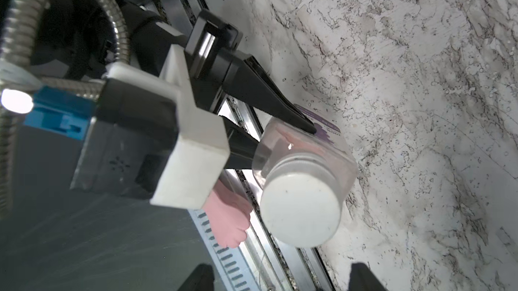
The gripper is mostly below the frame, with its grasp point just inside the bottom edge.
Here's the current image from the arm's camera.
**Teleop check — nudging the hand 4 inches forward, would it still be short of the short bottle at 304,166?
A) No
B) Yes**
A

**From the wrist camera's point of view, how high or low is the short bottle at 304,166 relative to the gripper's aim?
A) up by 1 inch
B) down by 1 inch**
A

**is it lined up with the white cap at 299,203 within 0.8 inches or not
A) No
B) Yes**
B

